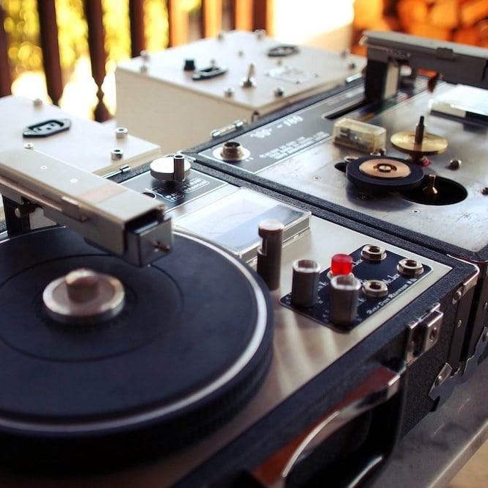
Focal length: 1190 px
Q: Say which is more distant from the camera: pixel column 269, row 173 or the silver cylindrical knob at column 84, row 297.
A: pixel column 269, row 173
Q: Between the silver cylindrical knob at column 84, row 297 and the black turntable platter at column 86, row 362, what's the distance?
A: 48 millimeters
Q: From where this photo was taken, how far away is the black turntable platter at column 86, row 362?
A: 656 millimeters
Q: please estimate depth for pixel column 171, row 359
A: 659 millimeters
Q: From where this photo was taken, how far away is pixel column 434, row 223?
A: 875 millimeters
